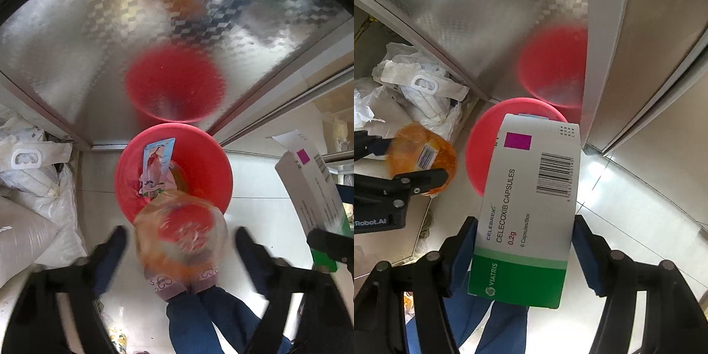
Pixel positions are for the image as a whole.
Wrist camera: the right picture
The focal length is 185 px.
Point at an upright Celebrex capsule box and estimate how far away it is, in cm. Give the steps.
Location: (527, 207)
Edges: (481, 203), (574, 217)
Size in the image = √((574 − 481)² + (217 − 203)²) = 94 px
Physical size ≈ 5.4 cm
Depth = focal length × physical size ÷ size in the image = 185 × 5.4 ÷ 94 = 10.6 cm
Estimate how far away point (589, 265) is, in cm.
7.7
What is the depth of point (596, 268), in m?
0.07
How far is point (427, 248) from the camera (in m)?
0.68
